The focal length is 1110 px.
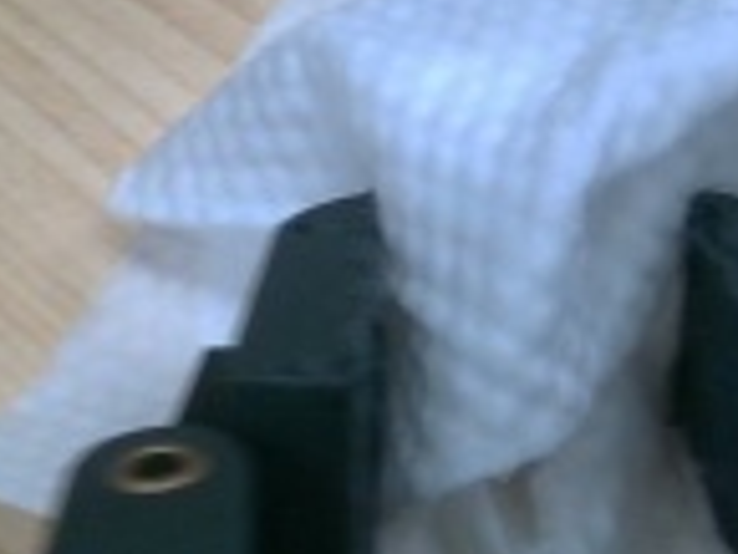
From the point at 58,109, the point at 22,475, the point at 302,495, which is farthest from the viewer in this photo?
the point at 58,109

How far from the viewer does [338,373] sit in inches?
2.79

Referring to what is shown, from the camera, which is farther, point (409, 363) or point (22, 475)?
point (22, 475)

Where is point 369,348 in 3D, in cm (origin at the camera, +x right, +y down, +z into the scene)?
(0.0, 0.5, 7.7)

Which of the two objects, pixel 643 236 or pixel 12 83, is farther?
pixel 12 83

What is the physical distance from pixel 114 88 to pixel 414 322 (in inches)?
2.58

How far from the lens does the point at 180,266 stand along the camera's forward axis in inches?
4.25

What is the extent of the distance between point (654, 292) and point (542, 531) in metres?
0.021

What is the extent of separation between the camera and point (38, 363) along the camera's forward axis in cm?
11.9

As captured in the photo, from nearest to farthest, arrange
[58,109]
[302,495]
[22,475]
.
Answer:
1. [302,495]
2. [22,475]
3. [58,109]

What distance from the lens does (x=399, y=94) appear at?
9.0cm

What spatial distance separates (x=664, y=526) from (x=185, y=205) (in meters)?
0.052

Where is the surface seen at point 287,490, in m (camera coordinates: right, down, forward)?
(-0.005, 0.014, 0.071)

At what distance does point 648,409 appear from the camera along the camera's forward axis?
9.1cm

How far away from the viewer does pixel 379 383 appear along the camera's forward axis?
0.269ft

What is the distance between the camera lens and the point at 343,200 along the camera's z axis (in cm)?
9.6

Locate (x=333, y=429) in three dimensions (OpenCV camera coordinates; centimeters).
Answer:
(-0.2, 1.0, 7.0)

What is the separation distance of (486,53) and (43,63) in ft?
0.233

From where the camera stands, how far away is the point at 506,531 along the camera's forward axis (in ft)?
0.282

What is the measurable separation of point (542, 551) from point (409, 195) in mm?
30

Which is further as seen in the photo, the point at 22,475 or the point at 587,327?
the point at 22,475

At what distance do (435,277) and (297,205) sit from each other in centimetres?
1.9

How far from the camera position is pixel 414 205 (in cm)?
8.9
